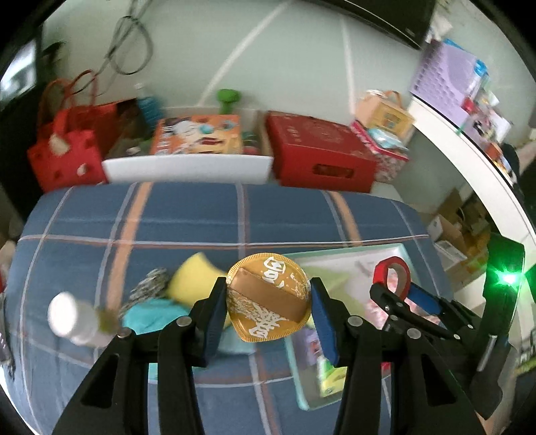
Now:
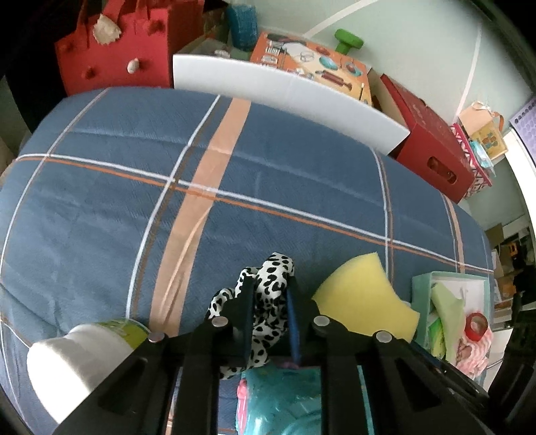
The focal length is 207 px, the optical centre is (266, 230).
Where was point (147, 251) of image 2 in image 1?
[104, 277]
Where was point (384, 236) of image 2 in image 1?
[238, 243]
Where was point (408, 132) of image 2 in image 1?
[271, 158]
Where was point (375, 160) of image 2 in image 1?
[236, 192]
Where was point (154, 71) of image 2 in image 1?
[95, 172]
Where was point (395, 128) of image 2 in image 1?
[255, 161]
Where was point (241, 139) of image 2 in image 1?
[144, 210]
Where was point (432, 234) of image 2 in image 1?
[302, 228]
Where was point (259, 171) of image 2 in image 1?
[154, 226]
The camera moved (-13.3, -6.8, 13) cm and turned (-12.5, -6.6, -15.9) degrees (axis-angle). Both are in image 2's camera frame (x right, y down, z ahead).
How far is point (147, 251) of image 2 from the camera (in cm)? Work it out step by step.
Same point in image 1: (104, 277)
Lens distortion: too large to triangulate
Estimated depth ~ 14.4 cm
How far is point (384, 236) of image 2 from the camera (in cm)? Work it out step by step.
Same point in image 1: (238, 243)
Lens distortion: too large to triangulate
Estimated depth ~ 21.0 cm
